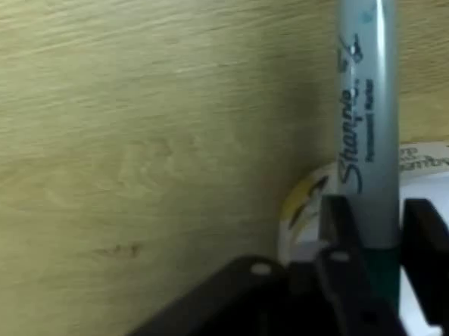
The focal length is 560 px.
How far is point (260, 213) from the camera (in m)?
0.362
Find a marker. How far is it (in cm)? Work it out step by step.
Position in the image: (367, 172)
Edges: (338, 128), (398, 127)
Size in the image = √((398 - 338)² + (128 - 127)²) = 60 px
Real size ≈ 1.7 cm
Depth = focal length × real size / size in the image = 560 × 1.7 / 60 = 15.9 cm
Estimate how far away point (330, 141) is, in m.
0.351
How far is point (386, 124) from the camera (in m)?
0.164
